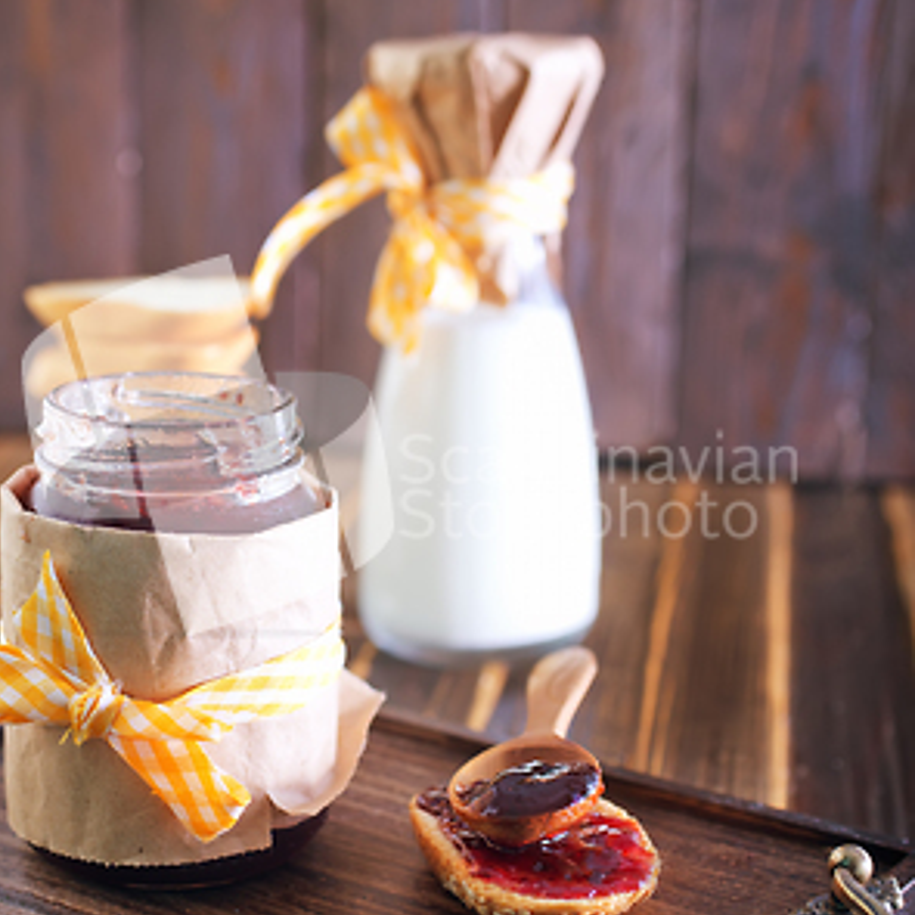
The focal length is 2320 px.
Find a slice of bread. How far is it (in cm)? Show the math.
Location: (528, 904)
Endpoints: (429, 863), (646, 897)
Size in pixels = √((646 − 429)² + (897 − 863)²) = 220 px
Real size ≈ 5.0 cm
Depth = focal length × real size / size in pixels = 2320 × 5.0 / 220 = 52.7 cm
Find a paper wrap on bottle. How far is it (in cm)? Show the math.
Location: (169, 656)
Endpoints: (159, 863), (193, 535)
Size in pixels = √((193 − 159)² + (863 − 535)²) = 330 px
Real size ≈ 7.6 cm
Depth = focal length × real size / size in pixels = 2320 × 7.6 / 330 = 53.4 cm
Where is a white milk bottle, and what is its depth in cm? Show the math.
Location: (466, 342)
Endpoints: (454, 38), (479, 659)
Size in pixels = √((479 − 454)² + (659 − 38)²) = 622 px
Real size ≈ 19.9 cm
Depth = focal length × real size / size in pixels = 2320 × 19.9 / 622 = 74.2 cm
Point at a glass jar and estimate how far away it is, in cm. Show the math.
Location: (178, 491)
Endpoints: (159, 373), (215, 882)
Size in pixels = √((215 − 159)² + (882 − 373)²) = 512 px
Real size ≈ 11.9 cm
Depth = focal length × real size / size in pixels = 2320 × 11.9 / 512 = 53.9 cm
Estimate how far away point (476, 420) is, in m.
0.743
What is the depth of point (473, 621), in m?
0.751
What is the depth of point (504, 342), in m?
0.739
